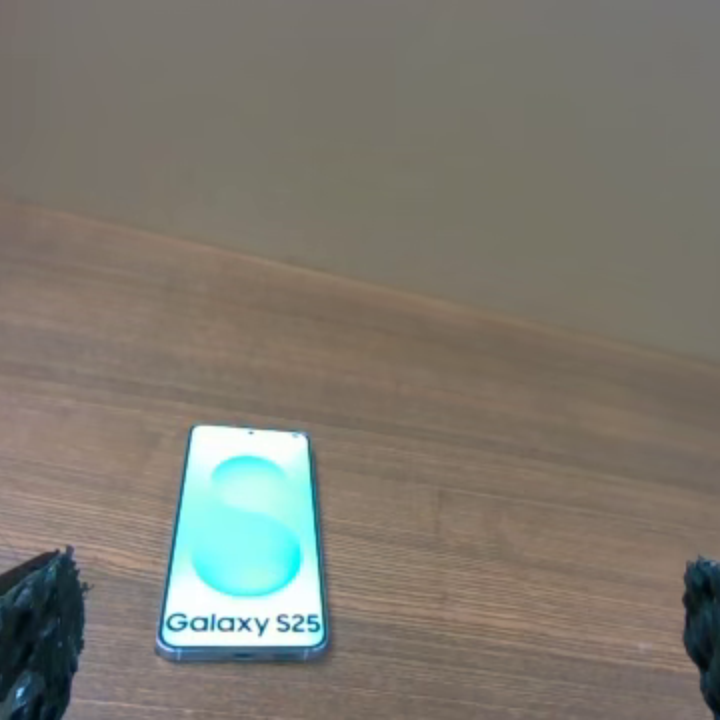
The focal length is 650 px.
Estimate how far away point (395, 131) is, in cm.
55.3
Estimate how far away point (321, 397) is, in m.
0.44
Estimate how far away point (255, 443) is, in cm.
37.0
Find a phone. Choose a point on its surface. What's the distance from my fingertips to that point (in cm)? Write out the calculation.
Where the fingertips would meet: at (390, 591), depth ≈ 9.5 cm
Phone: at (243, 607), depth ≈ 27.6 cm
Ahead = object depth - fingertip depth = 27.6 - 9.5 = 18.1 cm
Right of the fingertips ≈ -6.5 cm
Down from the fingertips ≈ 7.1 cm
Straight-line distance = √(ahead² + right² + down²) = √(18.1² + (-6.5)² + 7.1²) = 20.5 cm
